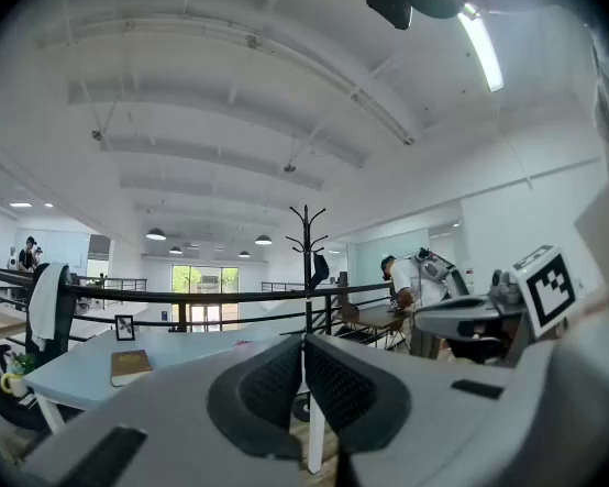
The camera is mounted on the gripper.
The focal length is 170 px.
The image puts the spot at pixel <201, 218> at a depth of 5.20 m.
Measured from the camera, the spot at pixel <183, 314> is 1.02 m away.
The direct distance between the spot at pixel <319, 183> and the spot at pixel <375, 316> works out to 3.84 m.
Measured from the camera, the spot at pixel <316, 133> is 2.56 m away.
